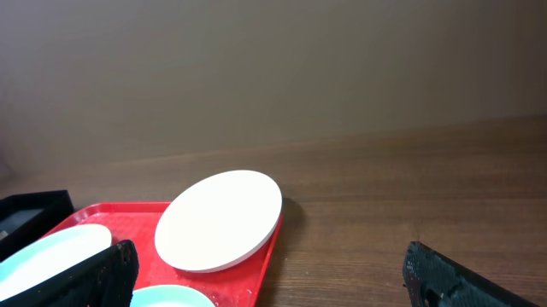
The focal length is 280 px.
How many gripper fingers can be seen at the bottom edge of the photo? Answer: Two
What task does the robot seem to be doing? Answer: Handling dishes at a tray
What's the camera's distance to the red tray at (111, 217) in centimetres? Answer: 50.0 centimetres.
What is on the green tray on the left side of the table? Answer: The tray is red, not green; it holds pale dishes.
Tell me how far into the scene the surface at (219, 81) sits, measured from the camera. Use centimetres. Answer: 59.9 centimetres.
